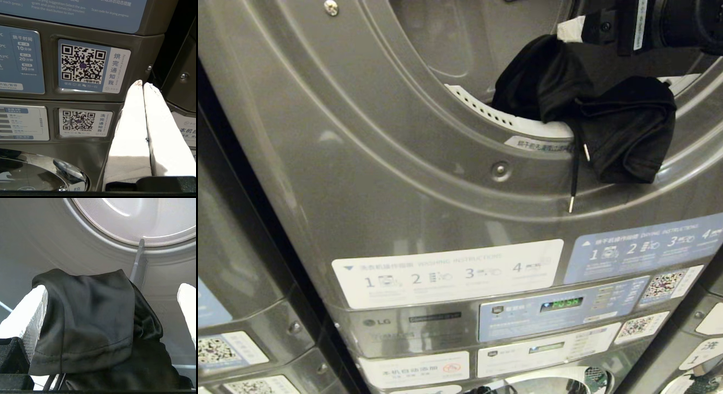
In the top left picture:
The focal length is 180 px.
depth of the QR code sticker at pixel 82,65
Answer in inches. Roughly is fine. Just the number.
11

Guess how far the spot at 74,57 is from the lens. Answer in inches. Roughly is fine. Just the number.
10

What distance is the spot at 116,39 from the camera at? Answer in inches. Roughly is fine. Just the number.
9

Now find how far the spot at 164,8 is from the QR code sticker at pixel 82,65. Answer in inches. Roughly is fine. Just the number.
5

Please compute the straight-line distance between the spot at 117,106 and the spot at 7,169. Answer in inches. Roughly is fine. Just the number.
15

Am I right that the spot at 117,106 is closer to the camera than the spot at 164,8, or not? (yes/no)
no

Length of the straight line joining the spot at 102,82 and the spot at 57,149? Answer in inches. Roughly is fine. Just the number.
9

